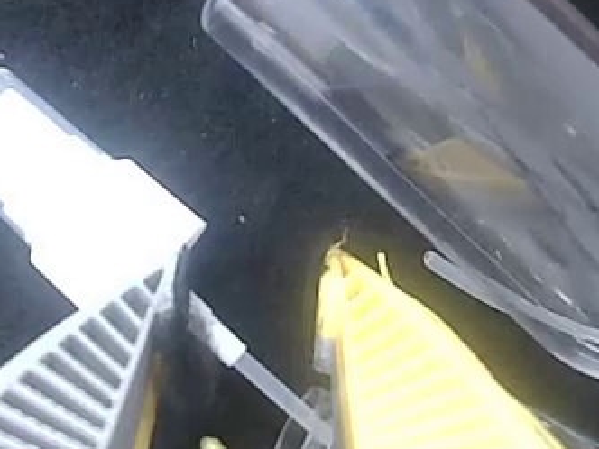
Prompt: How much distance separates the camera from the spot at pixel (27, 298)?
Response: 139 millimetres.

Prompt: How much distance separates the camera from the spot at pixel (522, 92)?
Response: 123 millimetres.

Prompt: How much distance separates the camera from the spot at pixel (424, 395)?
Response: 102 millimetres.

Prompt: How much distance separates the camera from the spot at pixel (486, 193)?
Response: 124 millimetres.

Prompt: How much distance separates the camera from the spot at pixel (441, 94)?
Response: 122 millimetres.

